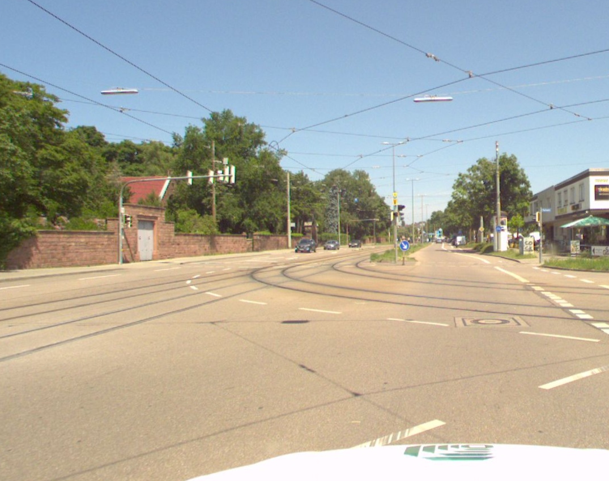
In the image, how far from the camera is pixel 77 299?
16.1 m

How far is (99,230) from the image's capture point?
124 feet

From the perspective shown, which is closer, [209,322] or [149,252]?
[209,322]

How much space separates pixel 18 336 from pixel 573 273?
19.8 meters

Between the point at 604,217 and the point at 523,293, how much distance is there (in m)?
36.0

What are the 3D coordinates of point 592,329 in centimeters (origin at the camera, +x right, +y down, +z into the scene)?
(453, 140, 787)

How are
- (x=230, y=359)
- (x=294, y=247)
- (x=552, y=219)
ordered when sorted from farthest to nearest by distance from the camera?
(x=294, y=247)
(x=552, y=219)
(x=230, y=359)

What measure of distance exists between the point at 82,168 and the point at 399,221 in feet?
70.5

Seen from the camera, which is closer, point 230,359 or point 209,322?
point 230,359

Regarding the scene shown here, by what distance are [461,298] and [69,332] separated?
26.5 feet

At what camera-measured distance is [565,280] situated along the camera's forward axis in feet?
58.2

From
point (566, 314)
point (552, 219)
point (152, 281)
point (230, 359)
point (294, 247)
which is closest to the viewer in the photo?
point (230, 359)

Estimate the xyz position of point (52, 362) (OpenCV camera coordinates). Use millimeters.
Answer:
(-2854, 1442, 7582)

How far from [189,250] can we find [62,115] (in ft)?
45.1

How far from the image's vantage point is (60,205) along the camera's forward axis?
1541 inches

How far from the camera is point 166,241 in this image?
150 ft

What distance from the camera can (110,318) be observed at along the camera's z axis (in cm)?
1196

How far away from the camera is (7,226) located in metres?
30.2

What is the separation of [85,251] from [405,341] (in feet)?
105

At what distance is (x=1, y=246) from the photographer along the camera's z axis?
30449 mm

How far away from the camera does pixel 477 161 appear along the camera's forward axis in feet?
193

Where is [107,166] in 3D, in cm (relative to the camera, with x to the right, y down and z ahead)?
(-2569, -1009, 8555)

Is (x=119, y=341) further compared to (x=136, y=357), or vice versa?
(x=119, y=341)
